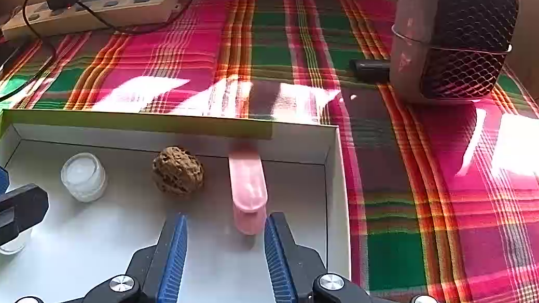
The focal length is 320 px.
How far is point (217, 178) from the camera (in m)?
0.193
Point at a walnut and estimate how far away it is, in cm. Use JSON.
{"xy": [178, 170], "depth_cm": 16.8}
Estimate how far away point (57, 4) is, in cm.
35.5
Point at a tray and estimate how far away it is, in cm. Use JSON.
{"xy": [334, 209], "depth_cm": 15.8}
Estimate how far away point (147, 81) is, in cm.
26.5
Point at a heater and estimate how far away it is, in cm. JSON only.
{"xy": [453, 23], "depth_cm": 16.6}
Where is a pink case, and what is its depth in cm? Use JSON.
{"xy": [248, 189], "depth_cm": 16.0}
